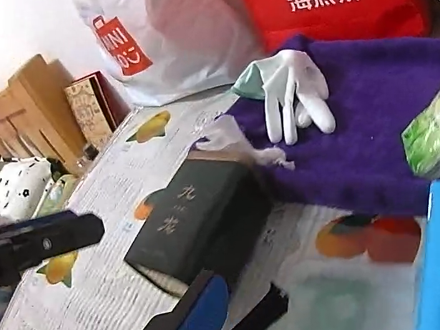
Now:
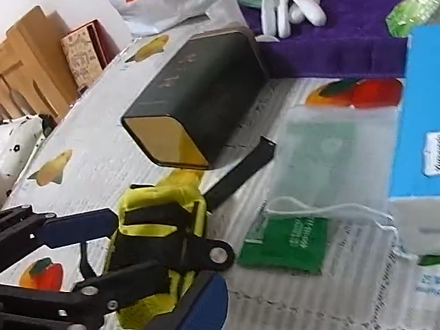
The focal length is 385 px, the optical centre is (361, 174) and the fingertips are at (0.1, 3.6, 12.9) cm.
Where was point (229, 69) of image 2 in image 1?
[231, 212]
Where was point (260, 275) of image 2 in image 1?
out of view
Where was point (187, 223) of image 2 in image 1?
out of view
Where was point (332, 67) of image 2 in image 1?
[344, 201]
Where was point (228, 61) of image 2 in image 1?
[228, 203]
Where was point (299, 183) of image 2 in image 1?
out of view
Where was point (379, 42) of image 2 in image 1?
[394, 185]
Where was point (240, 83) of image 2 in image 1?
[245, 216]
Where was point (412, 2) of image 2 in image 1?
[432, 127]
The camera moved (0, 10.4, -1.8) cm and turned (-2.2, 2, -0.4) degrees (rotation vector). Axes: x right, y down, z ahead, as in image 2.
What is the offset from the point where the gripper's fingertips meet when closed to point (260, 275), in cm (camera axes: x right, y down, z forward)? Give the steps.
Match in image 1: out of view, so can't triangulate
Depth by eye ≈ 22.1 cm
Right of the camera ≈ -6.1 cm
Down from the camera ≈ 6.1 cm
Offset = (right, down, depth) - fingertips = (-6.1, 6.1, 22.1) - (0.1, 3.6, 12.9) = (-6.2, 2.5, 9.2) cm
Is that point where the fingertips would close? no
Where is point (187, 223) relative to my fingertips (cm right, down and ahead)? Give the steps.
Match in image 1: out of view, so can't triangulate
Depth by eye ≈ 23.7 cm
Right of the camera ≈ -11.6 cm
Down from the camera ≈ 3.3 cm
Offset = (right, down, depth) - fingertips = (-11.6, 3.3, 23.7) - (0.1, 3.6, 12.9) = (-11.7, -0.3, 10.8) cm
Is that point where the fingertips would close? no
